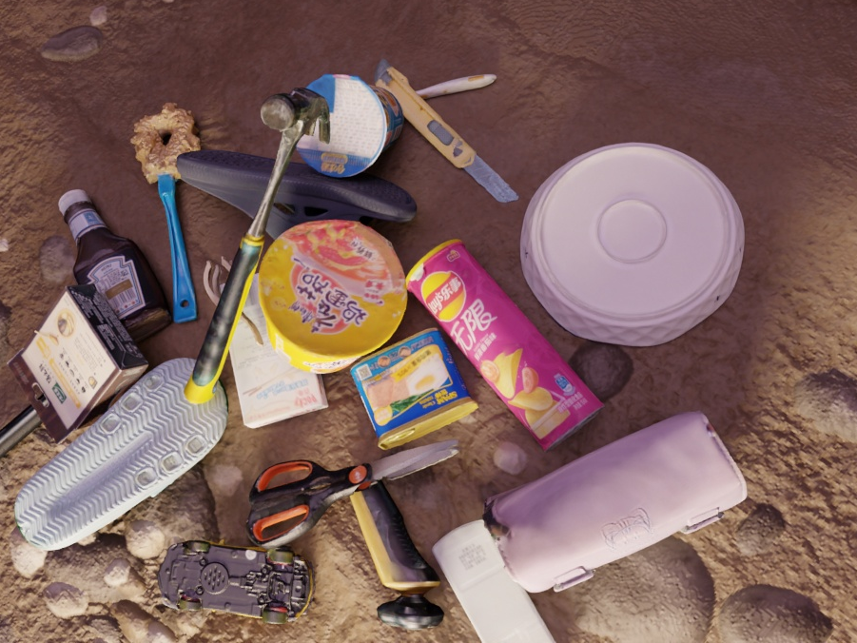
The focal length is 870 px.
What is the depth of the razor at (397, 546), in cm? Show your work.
Opposite edges: (380, 481), (414, 630)
True size parallel to the image plane ≈ 14.4 cm
Size in the image = sqrt((414 - 380)^2 + (630 - 481)^2) = 153 px
Distance from the camera = focal length * true size / size in the image = 870 * 14.4 / 153 = 81.9 cm
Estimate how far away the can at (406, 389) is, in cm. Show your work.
Opposite edges: (365, 411), (457, 368)
True size parallel to the image plane ≈ 9.8 cm
Size in the image = sqrt((457 - 365)^2 + (411 - 368)^2) = 102 px
Distance from the camera = focal length * true size / size in the image = 870 * 9.8 / 102 = 83.6 cm
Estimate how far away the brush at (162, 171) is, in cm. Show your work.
Opposite edges: (148, 115), (195, 319)
True size parallel to the image plane ≈ 23.4 cm
Size in the image = sqrt((195 - 148)^2 + (319 - 115)^2) = 209 px
Distance from the camera = focal length * true size / size in the image = 870 * 23.4 / 209 = 97.4 cm
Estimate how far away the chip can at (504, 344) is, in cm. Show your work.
Opposite edges: (425, 255), (576, 430)
True size parallel to the image plane ≈ 21.8 cm
Size in the image = sqrt((576 - 425)^2 + (430 - 255)^2) = 231 px
Distance from the camera = focal length * true size / size in the image = 870 * 21.8 / 231 = 82.1 cm
